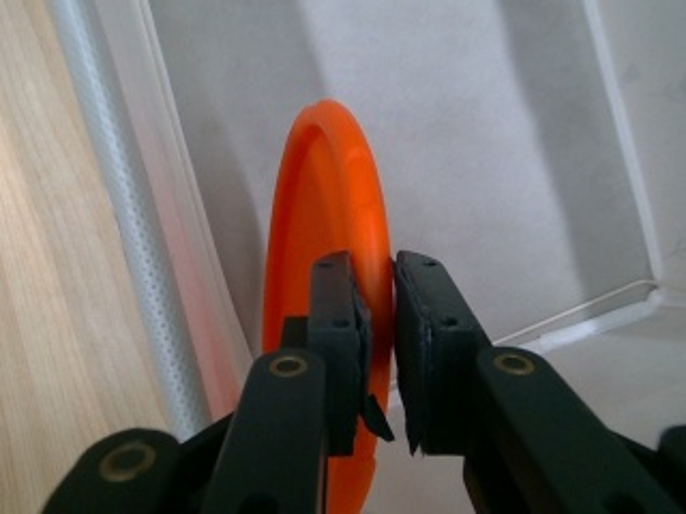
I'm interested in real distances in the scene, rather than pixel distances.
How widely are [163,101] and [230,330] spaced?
5.26 inches

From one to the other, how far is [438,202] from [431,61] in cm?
8.7

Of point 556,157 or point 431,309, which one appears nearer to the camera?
point 431,309

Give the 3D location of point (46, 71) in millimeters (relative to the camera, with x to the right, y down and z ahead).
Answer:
(-160, -100, 247)

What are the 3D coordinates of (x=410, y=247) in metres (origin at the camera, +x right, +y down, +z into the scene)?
(0.041, -0.006, 0.286)

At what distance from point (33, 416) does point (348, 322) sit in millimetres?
252

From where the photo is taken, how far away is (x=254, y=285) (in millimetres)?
268

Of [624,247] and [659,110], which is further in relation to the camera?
[624,247]

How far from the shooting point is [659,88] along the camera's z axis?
27.8 cm

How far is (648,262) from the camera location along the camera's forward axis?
0.311m

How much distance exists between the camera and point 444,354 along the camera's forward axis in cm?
7.7

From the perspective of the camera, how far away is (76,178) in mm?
250

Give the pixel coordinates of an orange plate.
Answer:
[329,234]

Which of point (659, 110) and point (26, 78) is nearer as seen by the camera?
point (26, 78)

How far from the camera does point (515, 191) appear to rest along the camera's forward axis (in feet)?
0.973

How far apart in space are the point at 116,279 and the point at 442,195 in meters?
0.196

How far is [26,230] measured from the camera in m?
0.247

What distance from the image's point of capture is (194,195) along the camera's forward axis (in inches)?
10.26
